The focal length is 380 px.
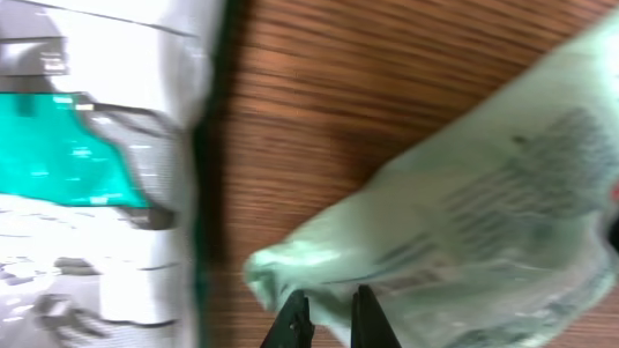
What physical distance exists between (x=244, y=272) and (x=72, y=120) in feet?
0.188

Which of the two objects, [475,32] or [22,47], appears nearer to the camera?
[22,47]

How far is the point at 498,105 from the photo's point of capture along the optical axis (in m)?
0.100

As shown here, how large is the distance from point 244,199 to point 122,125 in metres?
0.037

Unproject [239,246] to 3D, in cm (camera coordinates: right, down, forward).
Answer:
(-1.9, 2.0, 10.4)

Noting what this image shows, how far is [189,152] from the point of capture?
0.080 metres

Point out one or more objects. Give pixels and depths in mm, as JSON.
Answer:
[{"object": "green packet", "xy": [504, 210], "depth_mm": 92}]

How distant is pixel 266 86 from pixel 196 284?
0.167 ft

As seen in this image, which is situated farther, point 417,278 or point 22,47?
point 417,278

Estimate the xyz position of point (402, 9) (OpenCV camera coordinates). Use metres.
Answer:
(0.023, -0.041, 0.092)

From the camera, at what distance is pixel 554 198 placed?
93 mm

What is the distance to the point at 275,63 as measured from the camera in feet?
0.299

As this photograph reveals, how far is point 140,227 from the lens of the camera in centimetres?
7.9

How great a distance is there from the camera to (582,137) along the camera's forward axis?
0.092 m

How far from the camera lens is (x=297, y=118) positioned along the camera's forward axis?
0.096 meters

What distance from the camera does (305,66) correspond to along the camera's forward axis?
93 mm
